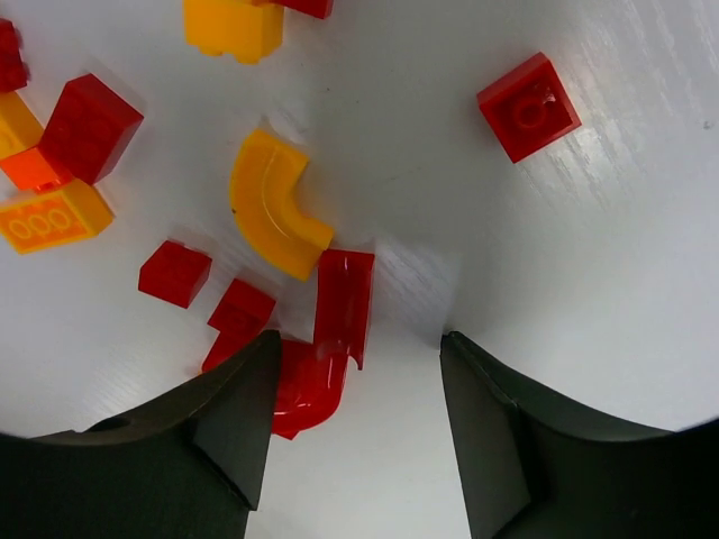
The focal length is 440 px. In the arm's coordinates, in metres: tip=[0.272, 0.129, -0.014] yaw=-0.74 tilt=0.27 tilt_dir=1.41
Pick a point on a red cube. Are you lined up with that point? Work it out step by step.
Red cube: pixel (90, 127)
Where the gripper would land: (359, 339)
Gap right in the picture ≈ -0.068 m
Gap up in the picture ≈ 0.070 m
Picture right, in the arm's axes = (cos(yaw), sin(yaw)) = (cos(-0.74), sin(-0.74)) = (0.738, -0.674)
Picture up, in the arm's axes = (-sin(yaw), cos(yaw)) = (0.674, 0.738)
Move = gap right × picture right + gap up × picture up = -0.068 × (0.738, -0.674) + 0.070 × (0.674, 0.738) = (-0.003, 0.097) m
New position = tip + move = (0.272, 0.129) + (-0.003, 0.097) = (0.269, 0.226) m
Distance to move = √((-0.003)² + 0.097²) = 0.097 m
Lined up (within 0.02 m)? 0.097 ≥ 0.02, so no
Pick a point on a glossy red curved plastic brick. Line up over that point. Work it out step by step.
Glossy red curved plastic brick: pixel (337, 308)
Where the gripper would land: (359, 339)
Gap right in the picture ≈ -0.006 m
Gap up in the picture ≈ 0.013 m
Picture right, in the arm's axes = (cos(yaw), sin(yaw)) = (cos(-0.74), sin(-0.74)) = (0.738, -0.674)
Picture up, in the arm's axes = (-sin(yaw), cos(yaw)) = (0.674, 0.738)
Move = gap right × picture right + gap up × picture up = -0.006 × (0.738, -0.674) + 0.013 × (0.674, 0.738) = (0.004, 0.014) m
New position = tip + move = (0.272, 0.129) + (0.004, 0.014) = (0.276, 0.143) m
Distance to move = √(0.004² + 0.014²) = 0.015 m
Lined up to begin with (within 0.02 m)? 0.015 < 0.02, so yes
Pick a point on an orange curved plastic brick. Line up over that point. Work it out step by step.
Orange curved plastic brick: pixel (270, 201)
Where the gripper would land: (359, 339)
Gap right in the picture ≈ -0.023 m
Gap up in the picture ≈ 0.051 m
Picture right, in the arm's axes = (cos(yaw), sin(yaw)) = (cos(-0.74), sin(-0.74)) = (0.738, -0.674)
Picture up, in the arm's axes = (-sin(yaw), cos(yaw)) = (0.674, 0.738)
Move = gap right × picture right + gap up × picture up = -0.023 × (0.738, -0.674) + 0.051 × (0.674, 0.738) = (0.017, 0.053) m
New position = tip + move = (0.272, 0.129) + (0.017, 0.053) = (0.289, 0.182) m
Distance to move = √(0.017² + 0.053²) = 0.056 m
Lined up to begin with (within 0.02 m)? 0.056 ≥ 0.02, so no
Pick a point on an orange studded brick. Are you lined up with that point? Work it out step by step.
Orange studded brick: pixel (51, 216)
Where the gripper would land: (359, 339)
Gap right in the picture ≈ -0.089 m
Gap up in the picture ≈ 0.043 m
Picture right, in the arm's axes = (cos(yaw), sin(yaw)) = (cos(-0.74), sin(-0.74)) = (0.738, -0.674)
Picture up, in the arm's axes = (-sin(yaw), cos(yaw)) = (0.674, 0.738)
Move = gap right × picture right + gap up × picture up = -0.089 × (0.738, -0.674) + 0.043 × (0.674, 0.738) = (-0.037, 0.092) m
New position = tip + move = (0.272, 0.129) + (-0.037, 0.092) = (0.235, 0.221) m
Distance to move = √((-0.037)² + 0.092²) = 0.099 m
Lined up (within 0.02 m)? 0.099 ≥ 0.02, so no
